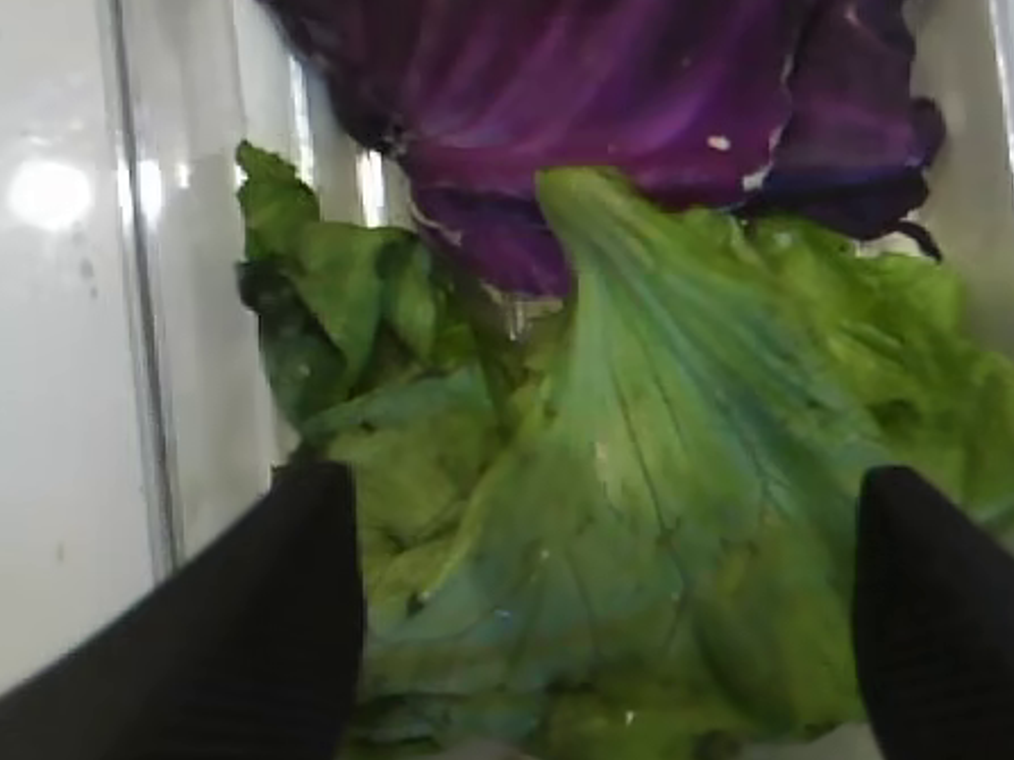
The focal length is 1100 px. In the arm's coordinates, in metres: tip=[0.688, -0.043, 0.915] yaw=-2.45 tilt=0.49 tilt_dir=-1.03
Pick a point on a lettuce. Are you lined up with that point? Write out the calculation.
Lettuce: at (670, 484)
Where the gripper would land: (578, 493)
Gap right in the picture ≈ 0.014 m
Gap up in the picture ≈ 0.001 m
Picture right, in the arm's axes = (cos(yaw), sin(yaw)) = (cos(-2.45), sin(-2.45)) = (-0.770, -0.638)
Picture up, in the arm's axes = (-sin(yaw), cos(yaw)) = (0.638, -0.770)
Move = gap right × picture right + gap up × picture up = 0.014 × (-0.770, -0.638) + 0.001 × (0.638, -0.770) = (-0.010, -0.010) m
Target = tip + move = (0.688, -0.043) + (-0.010, -0.010) = (0.678, -0.053) m
Distance to move = √((-0.010)² + (-0.010)²) = 0.014 m
Lined up (within 0.02 m)? 0.014 < 0.02, so yes
